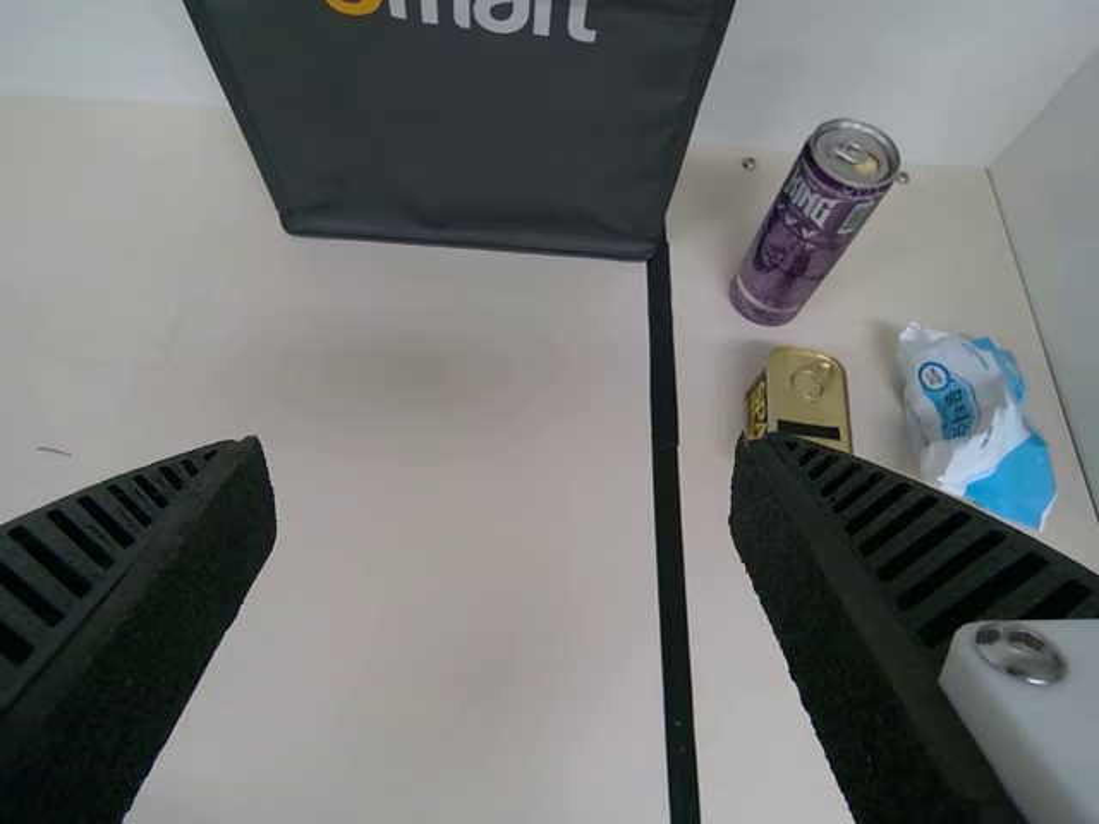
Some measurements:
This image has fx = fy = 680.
gripper opening for the purple can (inches) = 2
the purple can longest dimension (inches) = 6
distance from camera to the purple can (inches) = 15
